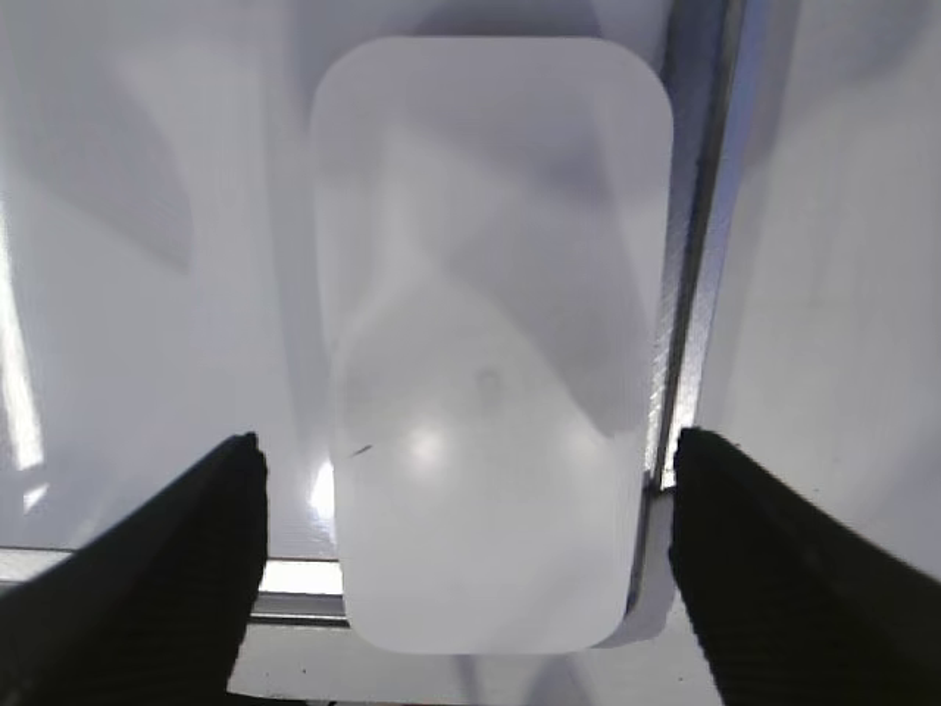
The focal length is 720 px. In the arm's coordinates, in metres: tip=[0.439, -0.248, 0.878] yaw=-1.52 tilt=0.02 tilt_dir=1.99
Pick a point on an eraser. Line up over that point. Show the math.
Eraser: at (493, 339)
Going straight down, the gripper lands at: (467, 428)
Gap right in the picture ≈ 0.005 m
Gap up in the picture ≈ 0.018 m
Picture right, in the arm's axes = (cos(yaw), sin(yaw)) = (cos(-1.52), sin(-1.52)) = (0.051, -0.999)
Picture up, in the arm's axes = (-sin(yaw), cos(yaw)) = (0.999, 0.051)
Move = gap right × picture right + gap up × picture up = 0.005 × (0.051, -0.999) + 0.018 × (0.999, 0.051) = (0.018, -0.004) m
New position = tip + move = (0.439, -0.248) + (0.018, -0.004) = (0.457, -0.252) m
Distance to move = √(0.018² + (-0.004)²) = 0.018 m
Lined up already (within 0.02 m)? 0.018 < 0.02, so yes
